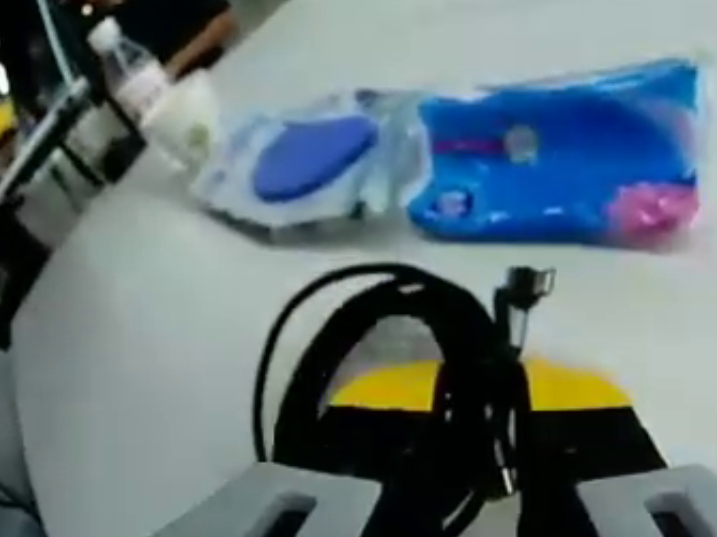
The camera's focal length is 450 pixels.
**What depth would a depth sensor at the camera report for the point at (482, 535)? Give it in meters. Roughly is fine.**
Maybe 0.12m.

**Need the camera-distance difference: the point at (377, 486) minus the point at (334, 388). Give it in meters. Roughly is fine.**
Around -0.11m, I think.

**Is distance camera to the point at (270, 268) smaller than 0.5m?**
Yes

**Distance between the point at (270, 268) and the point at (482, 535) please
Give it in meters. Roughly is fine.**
Around 0.19m, point to point.

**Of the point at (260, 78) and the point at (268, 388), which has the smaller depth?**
That would be the point at (268, 388).

